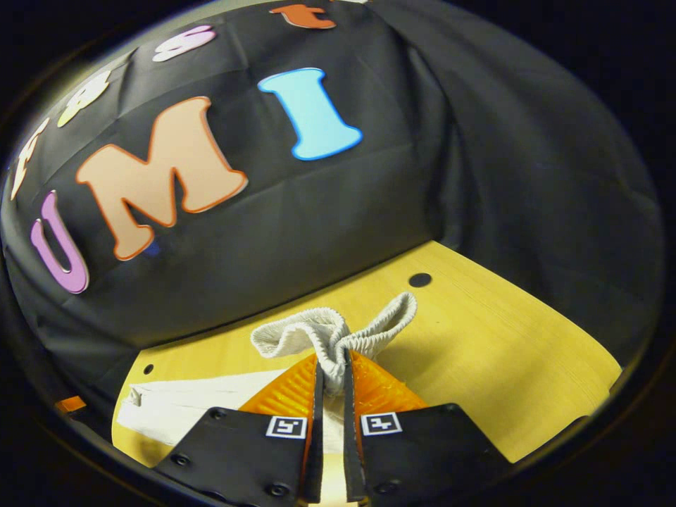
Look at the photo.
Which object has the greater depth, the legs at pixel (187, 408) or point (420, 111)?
The more distant is point (420, 111).
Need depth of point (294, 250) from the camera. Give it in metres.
Looks like 0.500 metres.
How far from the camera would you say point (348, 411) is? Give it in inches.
It's 2.7 inches away.
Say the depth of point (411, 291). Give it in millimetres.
I'd estimate 473 millimetres.
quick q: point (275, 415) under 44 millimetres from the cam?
no
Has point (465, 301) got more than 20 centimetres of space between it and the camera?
yes
